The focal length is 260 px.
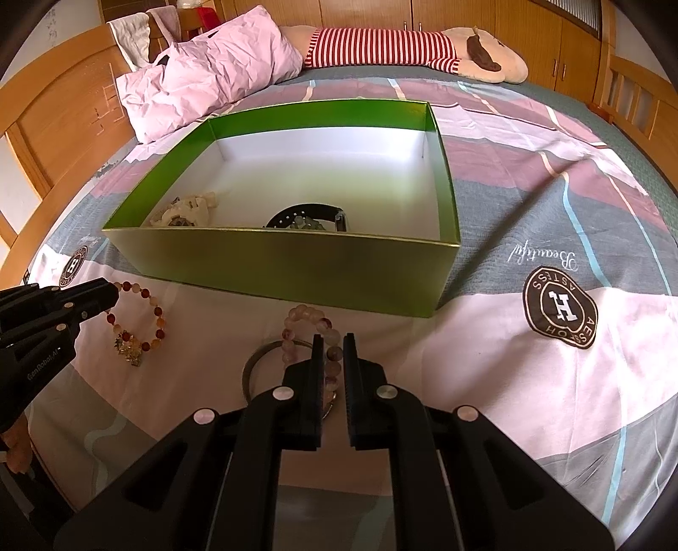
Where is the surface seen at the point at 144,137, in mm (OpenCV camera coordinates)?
(-488, -356, 465)

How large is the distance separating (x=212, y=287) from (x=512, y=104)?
725 millimetres

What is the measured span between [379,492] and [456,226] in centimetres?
14.8

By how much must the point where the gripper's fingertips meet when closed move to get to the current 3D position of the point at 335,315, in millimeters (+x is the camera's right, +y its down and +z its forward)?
(-1, -10, 46)

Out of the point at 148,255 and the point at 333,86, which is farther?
the point at 333,86

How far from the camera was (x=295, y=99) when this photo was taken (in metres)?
0.479

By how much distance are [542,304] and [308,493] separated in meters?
0.210

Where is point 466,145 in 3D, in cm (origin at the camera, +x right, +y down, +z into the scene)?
(18.2, -18.1, 29.4)

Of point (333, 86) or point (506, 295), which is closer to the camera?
point (506, 295)

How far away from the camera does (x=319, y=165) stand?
285 millimetres

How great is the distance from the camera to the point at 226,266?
0.535ft

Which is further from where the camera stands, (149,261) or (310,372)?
(149,261)

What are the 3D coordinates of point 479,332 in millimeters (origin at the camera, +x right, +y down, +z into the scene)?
(98, 38, 154)

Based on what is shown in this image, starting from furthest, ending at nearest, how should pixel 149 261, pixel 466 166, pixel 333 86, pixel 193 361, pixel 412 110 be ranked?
pixel 333 86 → pixel 466 166 → pixel 412 110 → pixel 149 261 → pixel 193 361

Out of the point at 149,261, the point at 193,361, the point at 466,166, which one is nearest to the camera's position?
the point at 193,361

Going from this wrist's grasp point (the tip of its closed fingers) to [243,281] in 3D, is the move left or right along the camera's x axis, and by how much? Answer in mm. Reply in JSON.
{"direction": "left", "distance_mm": 65}

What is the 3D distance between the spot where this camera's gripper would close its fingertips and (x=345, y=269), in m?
0.041

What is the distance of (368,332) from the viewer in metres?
0.166

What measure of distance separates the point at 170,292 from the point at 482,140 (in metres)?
0.436

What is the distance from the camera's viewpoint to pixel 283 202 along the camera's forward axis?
25.2 centimetres

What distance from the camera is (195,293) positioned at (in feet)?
0.655

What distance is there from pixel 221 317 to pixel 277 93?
602 millimetres

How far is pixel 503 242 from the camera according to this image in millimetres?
178

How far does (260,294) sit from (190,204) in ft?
0.441

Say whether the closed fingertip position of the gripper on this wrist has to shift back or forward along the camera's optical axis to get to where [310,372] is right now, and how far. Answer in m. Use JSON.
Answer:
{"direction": "back", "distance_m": 0.038}

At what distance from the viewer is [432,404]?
0.439 feet

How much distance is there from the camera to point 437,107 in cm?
38.6
